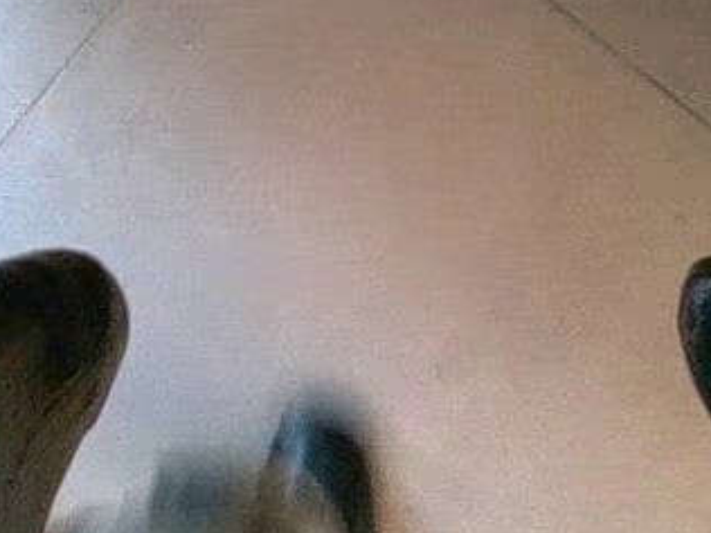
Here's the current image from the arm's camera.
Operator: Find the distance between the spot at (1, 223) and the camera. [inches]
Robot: about 26.0 in
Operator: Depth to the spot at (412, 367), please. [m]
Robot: about 0.626 m
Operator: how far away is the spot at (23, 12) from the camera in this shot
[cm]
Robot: about 66.0 cm
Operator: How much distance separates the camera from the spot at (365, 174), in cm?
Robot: about 63.2 cm
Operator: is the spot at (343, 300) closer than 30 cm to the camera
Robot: no
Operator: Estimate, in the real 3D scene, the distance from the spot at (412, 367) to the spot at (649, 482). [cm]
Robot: about 17.3 cm
